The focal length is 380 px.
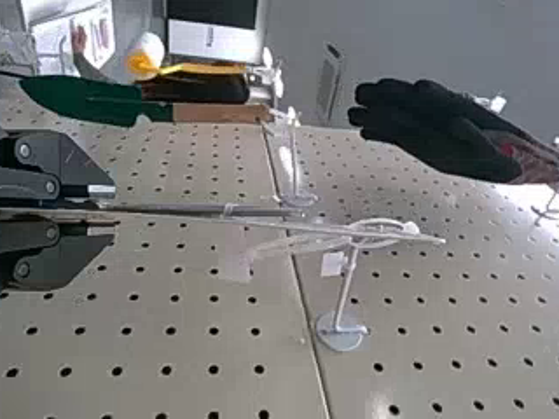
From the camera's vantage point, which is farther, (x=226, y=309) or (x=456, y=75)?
(x=456, y=75)

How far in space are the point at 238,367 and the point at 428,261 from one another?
0.693 ft

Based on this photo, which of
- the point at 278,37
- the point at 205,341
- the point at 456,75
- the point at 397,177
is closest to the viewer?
the point at 205,341

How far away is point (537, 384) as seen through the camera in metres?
0.268

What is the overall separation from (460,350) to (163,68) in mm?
424

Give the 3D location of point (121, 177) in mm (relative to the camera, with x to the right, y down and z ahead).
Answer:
(-168, -34, 396)

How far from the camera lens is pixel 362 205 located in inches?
16.71

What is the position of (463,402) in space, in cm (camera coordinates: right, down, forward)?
(11.8, 12.4, 24.7)

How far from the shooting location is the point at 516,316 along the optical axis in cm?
31.9

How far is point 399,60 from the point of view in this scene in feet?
9.102

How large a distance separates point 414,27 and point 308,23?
1357 mm

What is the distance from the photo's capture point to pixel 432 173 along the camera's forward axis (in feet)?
1.696

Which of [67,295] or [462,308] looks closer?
[67,295]

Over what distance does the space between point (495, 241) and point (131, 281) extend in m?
0.360

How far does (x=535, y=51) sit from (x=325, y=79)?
2036mm

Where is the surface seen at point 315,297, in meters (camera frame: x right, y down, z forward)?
(0.028, 0.070, 0.302)

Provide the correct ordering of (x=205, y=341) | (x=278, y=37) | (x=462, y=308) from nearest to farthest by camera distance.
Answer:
(x=205, y=341)
(x=462, y=308)
(x=278, y=37)

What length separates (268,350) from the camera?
0.256 m

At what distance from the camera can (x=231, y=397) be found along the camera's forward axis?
0.225 m

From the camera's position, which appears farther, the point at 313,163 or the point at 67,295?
the point at 313,163

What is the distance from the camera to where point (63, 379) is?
0.708 ft

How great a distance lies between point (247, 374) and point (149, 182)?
237mm

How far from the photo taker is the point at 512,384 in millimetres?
264
